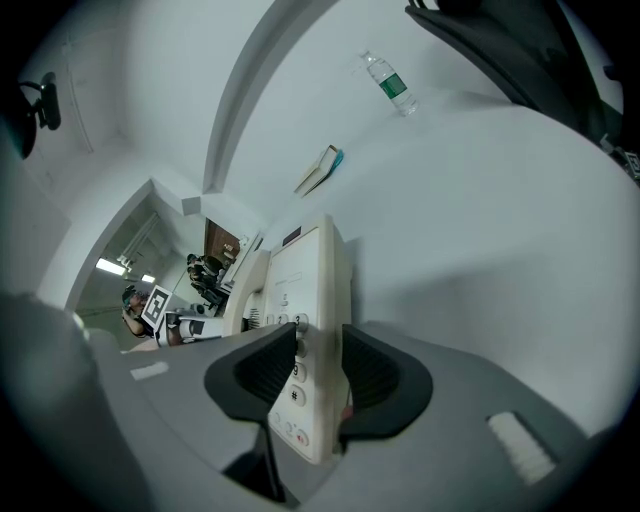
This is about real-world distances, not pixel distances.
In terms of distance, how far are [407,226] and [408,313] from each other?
3.72 inches

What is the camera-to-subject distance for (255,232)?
161.1 centimetres

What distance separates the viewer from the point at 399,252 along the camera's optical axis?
0.145m

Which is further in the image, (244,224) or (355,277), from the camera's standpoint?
(244,224)

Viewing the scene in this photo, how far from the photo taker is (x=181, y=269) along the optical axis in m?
4.278

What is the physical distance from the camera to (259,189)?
4.193 ft

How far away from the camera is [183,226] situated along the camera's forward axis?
91.68 inches

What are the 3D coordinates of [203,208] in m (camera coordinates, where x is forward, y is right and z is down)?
(1.510, -1.387, -0.525)

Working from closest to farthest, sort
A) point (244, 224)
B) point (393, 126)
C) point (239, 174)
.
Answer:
point (393, 126)
point (239, 174)
point (244, 224)

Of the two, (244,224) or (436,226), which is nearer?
(436,226)

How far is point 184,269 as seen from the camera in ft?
14.431

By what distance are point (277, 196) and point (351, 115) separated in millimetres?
877

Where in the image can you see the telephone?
(306,291)

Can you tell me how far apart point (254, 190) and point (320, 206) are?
1.177 metres

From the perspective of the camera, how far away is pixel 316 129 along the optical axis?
728 mm

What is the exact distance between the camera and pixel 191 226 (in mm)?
2173

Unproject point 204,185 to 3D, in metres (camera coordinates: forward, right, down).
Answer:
(1.249, -1.173, -0.682)

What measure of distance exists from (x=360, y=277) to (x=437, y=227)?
0.097 meters
